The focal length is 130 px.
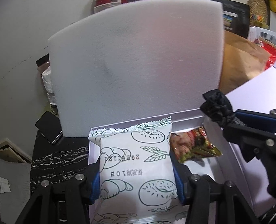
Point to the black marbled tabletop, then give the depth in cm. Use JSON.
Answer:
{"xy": [58, 160], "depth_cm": 21.1}

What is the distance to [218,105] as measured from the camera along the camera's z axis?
0.091m

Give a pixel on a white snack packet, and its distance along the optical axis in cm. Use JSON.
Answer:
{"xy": [137, 170], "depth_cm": 7.3}

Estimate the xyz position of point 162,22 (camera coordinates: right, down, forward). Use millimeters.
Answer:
(31, -116, 128)

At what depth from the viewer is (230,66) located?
180 millimetres

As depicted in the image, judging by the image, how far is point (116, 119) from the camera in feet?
0.673

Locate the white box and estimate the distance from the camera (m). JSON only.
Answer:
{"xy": [187, 117], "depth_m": 0.197}

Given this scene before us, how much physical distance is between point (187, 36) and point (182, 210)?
18.4 cm

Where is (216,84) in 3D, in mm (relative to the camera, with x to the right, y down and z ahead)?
(122, -44, 163)

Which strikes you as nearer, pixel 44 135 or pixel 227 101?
pixel 227 101

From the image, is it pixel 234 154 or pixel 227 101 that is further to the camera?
pixel 234 154

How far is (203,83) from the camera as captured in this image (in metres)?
0.165

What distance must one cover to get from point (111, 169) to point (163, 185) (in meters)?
0.035

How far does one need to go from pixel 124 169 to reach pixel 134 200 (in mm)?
22

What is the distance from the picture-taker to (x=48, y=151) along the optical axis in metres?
0.228

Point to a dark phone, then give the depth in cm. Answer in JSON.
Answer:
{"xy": [49, 129], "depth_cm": 26.2}

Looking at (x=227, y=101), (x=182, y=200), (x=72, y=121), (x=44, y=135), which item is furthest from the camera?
(x=44, y=135)

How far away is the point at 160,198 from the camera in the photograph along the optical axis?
0.064 m

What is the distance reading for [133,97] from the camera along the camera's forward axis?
0.187m

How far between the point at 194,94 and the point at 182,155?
9.3 cm

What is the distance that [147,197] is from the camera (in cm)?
6.3
